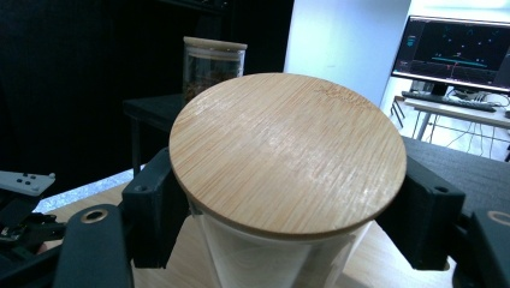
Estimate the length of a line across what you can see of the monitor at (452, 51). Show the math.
Actual size ≈ 36.3 cm
Edges: (450, 85), (454, 19)
Size in pixels = √((454 - 450)² + (85 - 19)²) = 66 px
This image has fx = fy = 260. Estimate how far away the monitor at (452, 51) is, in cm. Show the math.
Distance = focal length · actual size / size in pixels = 260 · 36.3 / 66 = 143.0 cm
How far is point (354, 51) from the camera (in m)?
1.675
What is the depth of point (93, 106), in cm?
113.8
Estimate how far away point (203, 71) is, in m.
0.267
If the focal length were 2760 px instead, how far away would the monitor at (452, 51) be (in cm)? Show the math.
Distance = focal length · actual size / size in pixels = 2760 · 36.3 / 66 = 1518.0 cm
